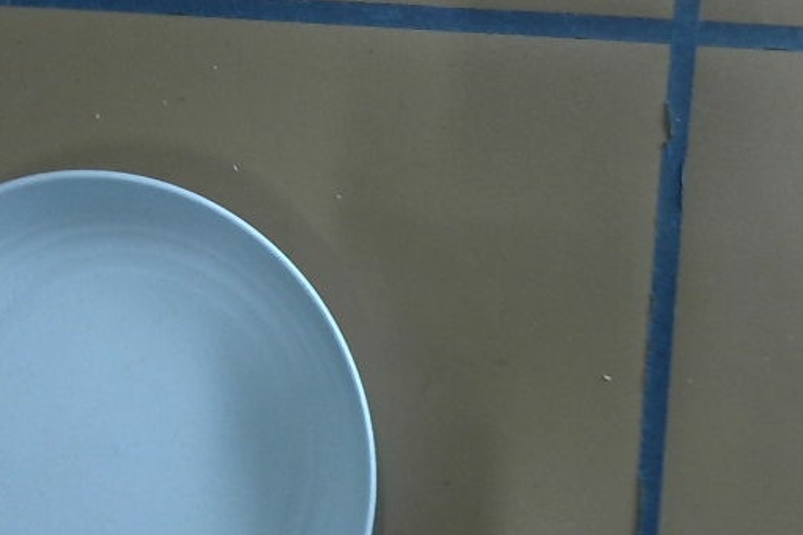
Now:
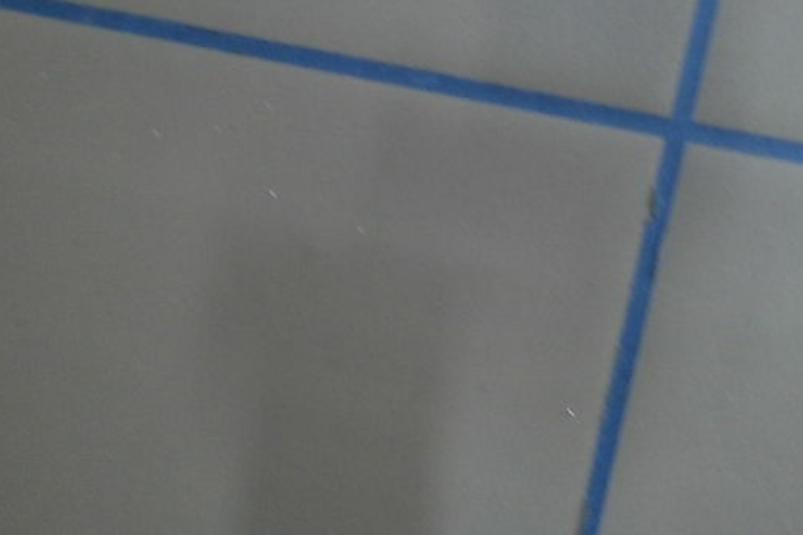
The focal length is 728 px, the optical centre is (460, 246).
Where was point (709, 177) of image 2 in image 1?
[728, 82]
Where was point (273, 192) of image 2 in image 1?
[232, 165]
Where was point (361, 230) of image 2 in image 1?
[337, 195]
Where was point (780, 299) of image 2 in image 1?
out of view
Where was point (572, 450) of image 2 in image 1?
[609, 417]
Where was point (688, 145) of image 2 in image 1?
[700, 49]
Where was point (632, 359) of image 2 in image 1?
[665, 303]
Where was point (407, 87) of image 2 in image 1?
[368, 26]
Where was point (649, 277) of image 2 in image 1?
[673, 207]
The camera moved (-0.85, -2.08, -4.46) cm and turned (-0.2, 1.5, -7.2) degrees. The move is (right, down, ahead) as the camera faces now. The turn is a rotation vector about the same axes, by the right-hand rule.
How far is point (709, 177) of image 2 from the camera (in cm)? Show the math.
Match in image 1: (728, 82)
Lens distortion: small
With the camera's turn undone = (728, 82) rotated by (0.2, -1.5, 7.2) degrees = (725, 114)
Parallax in y = 114 - 177 = -63 px
Pixels from centre = 114 - 246 = -132 px
Depth = (focal length * move down - pixels from centre * move ahead) / parallax = (728 * (-2.08) - (-132) * (-4.46)) / (-63) = (-1514.24 - 588.72) / (-63) = -2102.96 / (-63) = 33.4 cm
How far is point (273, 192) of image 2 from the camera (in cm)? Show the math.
Match in image 1: (232, 165)
Lens distortion: small
With the camera's turn undone = (232, 165) rotated by (0.2, -1.5, 7.2) degrees = (223, 132)
Parallax in y = 132 - 192 = -60 px
Pixels from centre = 132 - 246 = -114 px
Depth = (focal length * move down - pixels from centre * move ahead) / parallax = (728 * (-2.08) - (-114) * (-4.46)) / (-60) = (-1514.24 - 508.44) / (-60) = -2022.68 / (-60) = 33.7 cm
